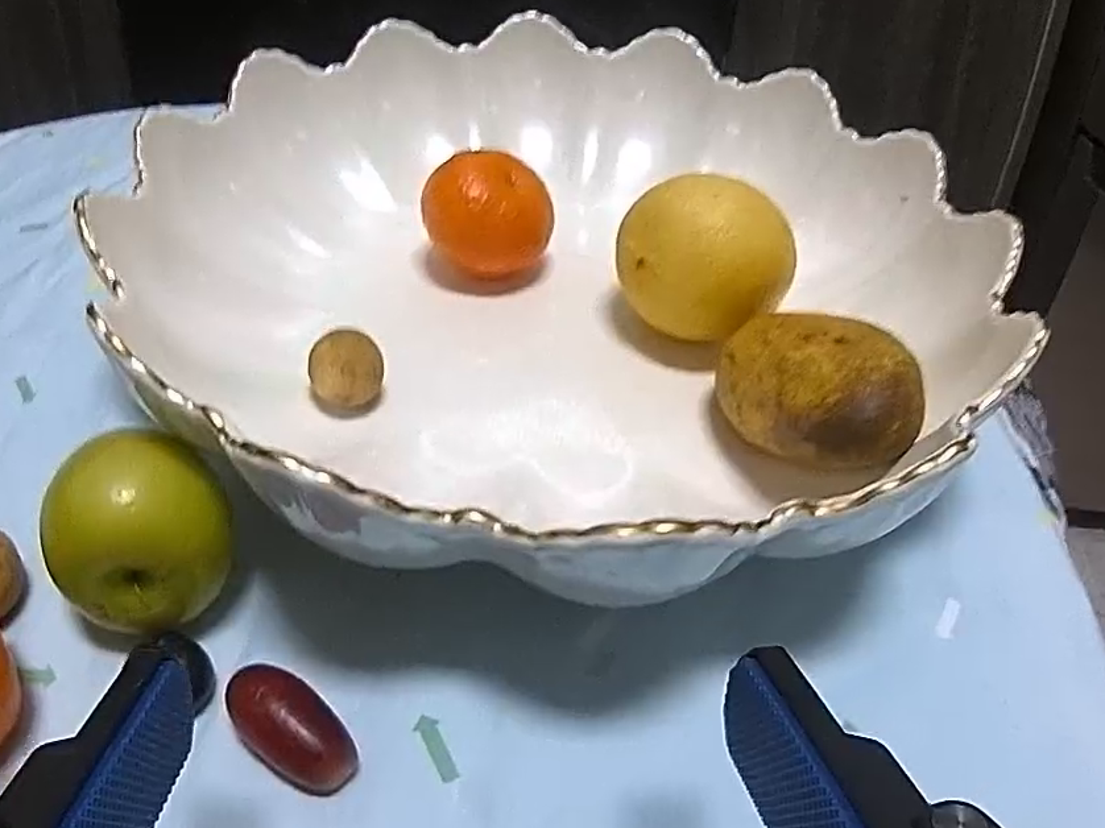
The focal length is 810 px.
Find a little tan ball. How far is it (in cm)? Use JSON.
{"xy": [346, 369], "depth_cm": 22.4}
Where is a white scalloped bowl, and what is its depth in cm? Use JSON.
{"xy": [235, 187], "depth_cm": 27.6}
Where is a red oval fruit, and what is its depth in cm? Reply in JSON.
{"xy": [292, 727], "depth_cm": 15.9}
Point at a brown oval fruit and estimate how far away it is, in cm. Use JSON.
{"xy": [820, 388], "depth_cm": 18.1}
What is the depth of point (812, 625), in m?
0.187
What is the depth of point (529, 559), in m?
0.143
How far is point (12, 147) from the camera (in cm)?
39.6
